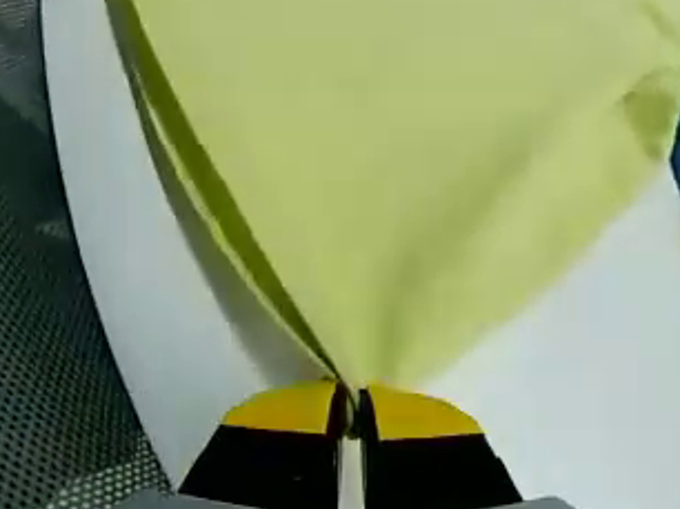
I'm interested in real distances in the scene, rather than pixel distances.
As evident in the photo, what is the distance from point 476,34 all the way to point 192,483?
20.7cm

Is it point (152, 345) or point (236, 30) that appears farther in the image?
point (236, 30)

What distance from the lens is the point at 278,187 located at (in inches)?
6.18

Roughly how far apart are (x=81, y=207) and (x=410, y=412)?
0.133 m

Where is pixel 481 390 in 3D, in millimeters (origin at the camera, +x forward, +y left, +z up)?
(147, -46, -46)

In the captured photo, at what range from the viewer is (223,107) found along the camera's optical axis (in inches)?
6.48

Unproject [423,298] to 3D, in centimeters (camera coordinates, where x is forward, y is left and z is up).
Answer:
(14.8, -2.6, -1.5)

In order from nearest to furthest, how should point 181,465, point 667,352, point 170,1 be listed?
point 181,465 → point 667,352 → point 170,1

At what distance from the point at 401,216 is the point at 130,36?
14.7 centimetres

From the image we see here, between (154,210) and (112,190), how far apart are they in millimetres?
20

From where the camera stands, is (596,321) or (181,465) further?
(596,321)

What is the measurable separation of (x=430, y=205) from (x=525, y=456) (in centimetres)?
9.5

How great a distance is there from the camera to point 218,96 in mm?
166

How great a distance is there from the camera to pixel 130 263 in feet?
0.491

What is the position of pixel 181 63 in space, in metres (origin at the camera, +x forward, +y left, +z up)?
(0.170, 0.065, 0.075)

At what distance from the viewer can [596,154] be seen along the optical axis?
17.9 cm

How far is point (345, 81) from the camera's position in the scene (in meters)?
0.175

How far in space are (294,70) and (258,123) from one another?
0.029 meters

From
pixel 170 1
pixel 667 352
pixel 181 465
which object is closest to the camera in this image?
pixel 181 465

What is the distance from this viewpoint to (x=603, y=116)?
186mm

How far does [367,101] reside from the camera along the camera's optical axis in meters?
0.173

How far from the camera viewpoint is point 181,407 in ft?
0.447

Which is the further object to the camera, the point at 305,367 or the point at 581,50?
the point at 581,50
